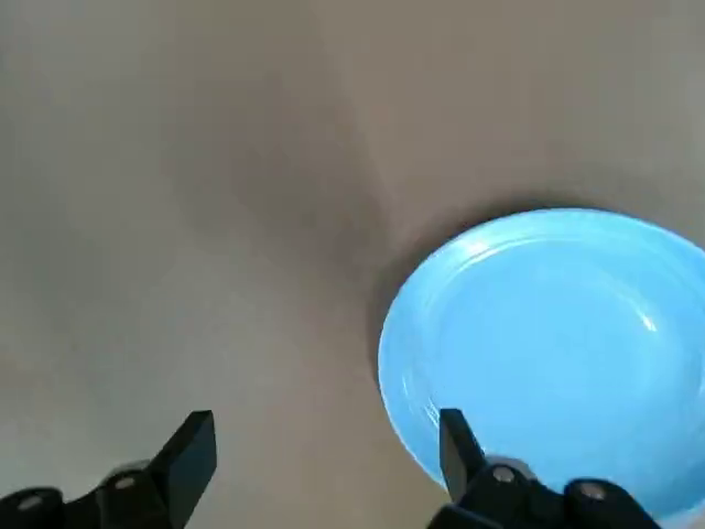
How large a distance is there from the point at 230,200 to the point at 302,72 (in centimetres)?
9.6

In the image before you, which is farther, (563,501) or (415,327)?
(415,327)

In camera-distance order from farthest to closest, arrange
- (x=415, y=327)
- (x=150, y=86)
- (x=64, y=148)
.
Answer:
(x=64, y=148) > (x=150, y=86) > (x=415, y=327)

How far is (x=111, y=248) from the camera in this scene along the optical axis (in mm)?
338

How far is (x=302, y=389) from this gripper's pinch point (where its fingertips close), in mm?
163

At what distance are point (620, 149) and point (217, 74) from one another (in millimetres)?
235

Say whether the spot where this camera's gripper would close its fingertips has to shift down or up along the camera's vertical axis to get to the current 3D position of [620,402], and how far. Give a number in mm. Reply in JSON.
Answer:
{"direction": "down", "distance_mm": 22}

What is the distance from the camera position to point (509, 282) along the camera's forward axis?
0.783ft

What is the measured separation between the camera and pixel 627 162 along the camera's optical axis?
8.25 inches

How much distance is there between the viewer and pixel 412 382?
262 mm

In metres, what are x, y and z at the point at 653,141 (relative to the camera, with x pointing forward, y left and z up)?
(0.204, -0.144, 0.060)

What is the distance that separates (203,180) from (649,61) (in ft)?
0.860

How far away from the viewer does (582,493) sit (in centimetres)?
9.3

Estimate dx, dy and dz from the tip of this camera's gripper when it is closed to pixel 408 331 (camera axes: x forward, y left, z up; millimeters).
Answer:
(97, -41, 16)

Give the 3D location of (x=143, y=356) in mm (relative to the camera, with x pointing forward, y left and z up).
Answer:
(358, 178, -76)

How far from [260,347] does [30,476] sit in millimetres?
363

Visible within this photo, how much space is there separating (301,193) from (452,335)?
12.9cm

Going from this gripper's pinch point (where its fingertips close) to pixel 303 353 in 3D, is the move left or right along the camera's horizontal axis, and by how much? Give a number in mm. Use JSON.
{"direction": "left", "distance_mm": 27}

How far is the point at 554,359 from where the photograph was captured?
243 mm

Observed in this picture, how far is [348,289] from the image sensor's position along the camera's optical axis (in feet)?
0.914

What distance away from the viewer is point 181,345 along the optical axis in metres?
0.341

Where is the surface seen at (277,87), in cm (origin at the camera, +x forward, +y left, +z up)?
(25.8, 4.7, 10.9)

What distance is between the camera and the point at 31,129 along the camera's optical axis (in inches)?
13.11

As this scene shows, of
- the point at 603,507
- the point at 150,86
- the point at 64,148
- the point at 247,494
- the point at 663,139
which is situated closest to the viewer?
the point at 603,507

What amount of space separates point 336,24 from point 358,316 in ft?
0.573

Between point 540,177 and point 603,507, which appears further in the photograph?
point 540,177

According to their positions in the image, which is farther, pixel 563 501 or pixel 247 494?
pixel 247 494
